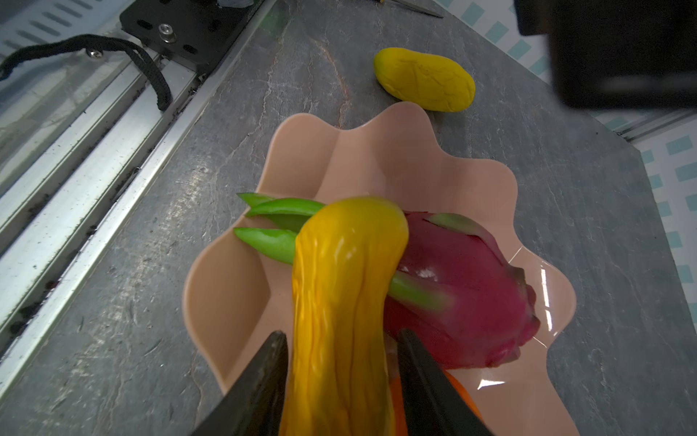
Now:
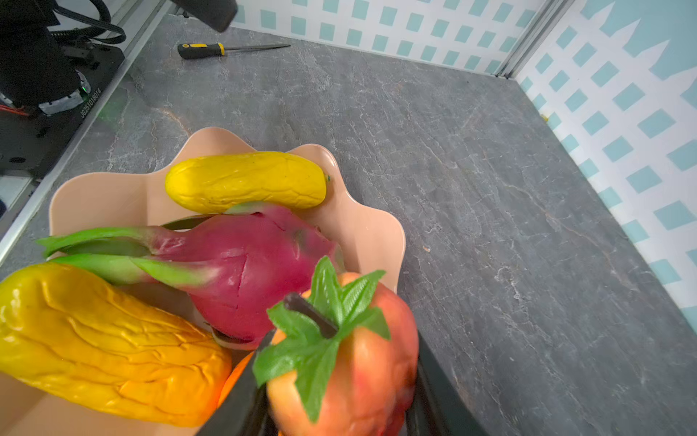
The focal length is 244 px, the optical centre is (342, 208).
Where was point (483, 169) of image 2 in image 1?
[595, 238]
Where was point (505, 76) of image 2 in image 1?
[627, 139]
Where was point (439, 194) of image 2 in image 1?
[554, 249]
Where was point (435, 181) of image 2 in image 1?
[552, 233]
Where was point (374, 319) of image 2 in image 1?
moved
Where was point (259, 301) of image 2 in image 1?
[479, 340]
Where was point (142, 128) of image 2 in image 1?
[299, 58]
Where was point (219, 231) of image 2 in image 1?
[447, 245]
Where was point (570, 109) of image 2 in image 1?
[688, 206]
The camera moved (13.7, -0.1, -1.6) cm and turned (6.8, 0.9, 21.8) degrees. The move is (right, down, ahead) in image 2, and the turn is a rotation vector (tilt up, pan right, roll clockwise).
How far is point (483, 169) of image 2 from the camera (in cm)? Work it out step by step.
Same point in image 1: (595, 238)
Lens distortion: small
With the camera's turn undone = (595, 238) rotated by (-6.8, -0.9, -21.8) degrees = (585, 172)
Shift in x = 585 − 483 = 102 px
Pixels from centre = 585 − 342 = 243 px
Depth = (focal length × move right − pixels from centre × move ahead) ÷ shift = (244 × 13.7 − 243 × (-1.6)) ÷ 102 = (3342.8 − (-388.8)) ÷ 102 = 3731.6 ÷ 102 = 36.6 cm
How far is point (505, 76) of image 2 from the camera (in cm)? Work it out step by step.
Same point in image 1: (627, 139)
Lens distortion: small, but non-square pixels can throw off triangulation
Depth ≈ 59.4 cm
